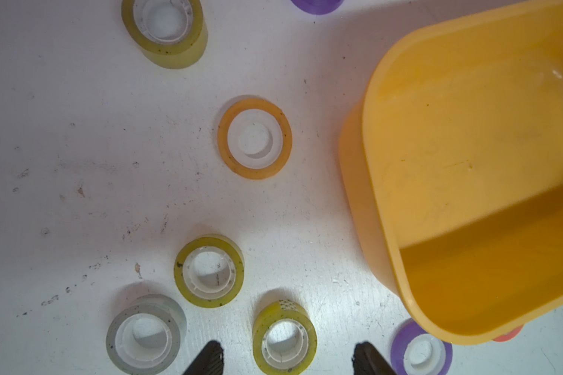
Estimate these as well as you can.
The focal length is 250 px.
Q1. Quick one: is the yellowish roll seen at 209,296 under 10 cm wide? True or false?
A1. true

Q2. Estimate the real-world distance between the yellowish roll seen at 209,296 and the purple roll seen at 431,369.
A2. ~19.8 cm

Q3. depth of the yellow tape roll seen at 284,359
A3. ~19.1 cm

